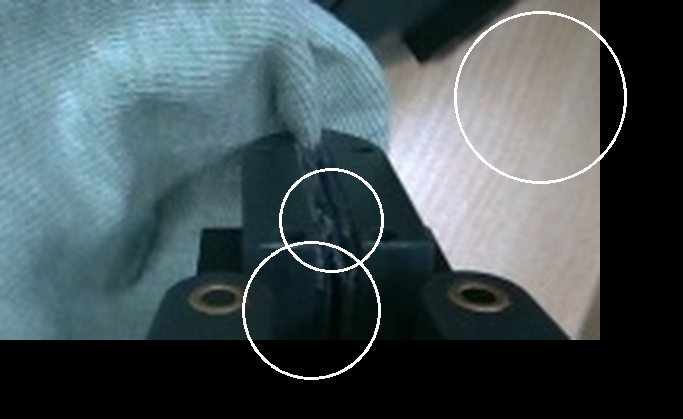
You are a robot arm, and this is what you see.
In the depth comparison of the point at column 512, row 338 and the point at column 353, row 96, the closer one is the point at column 512, row 338.
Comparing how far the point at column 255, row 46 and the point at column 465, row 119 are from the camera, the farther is the point at column 465, row 119.
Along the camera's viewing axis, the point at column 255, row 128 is 4in out.
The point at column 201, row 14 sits 3in from the camera.
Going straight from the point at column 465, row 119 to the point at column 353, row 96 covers 2in.
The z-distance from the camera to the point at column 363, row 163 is 3in.
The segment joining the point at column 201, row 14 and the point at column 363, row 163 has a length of 1in.
